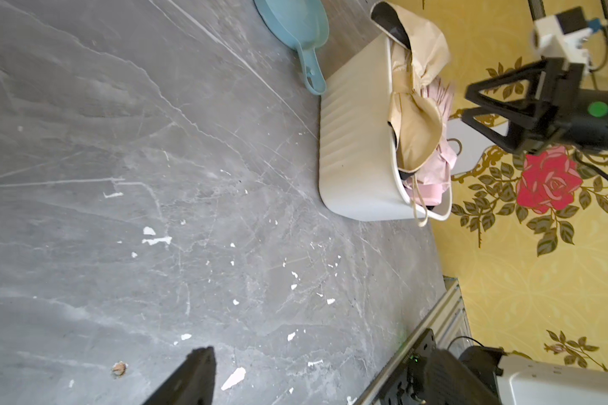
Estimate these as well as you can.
Looking at this frame, how far are the fingertips from the deep white plastic storage box located at column 361, row 187 in cm?
~26.8 cm
